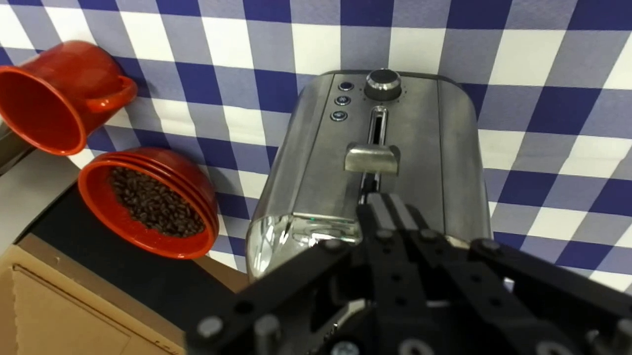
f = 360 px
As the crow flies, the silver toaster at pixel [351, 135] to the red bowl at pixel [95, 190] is 341 mm.
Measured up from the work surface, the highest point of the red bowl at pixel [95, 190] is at 69 mm.
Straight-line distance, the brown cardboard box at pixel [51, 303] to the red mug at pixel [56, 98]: 593 mm.
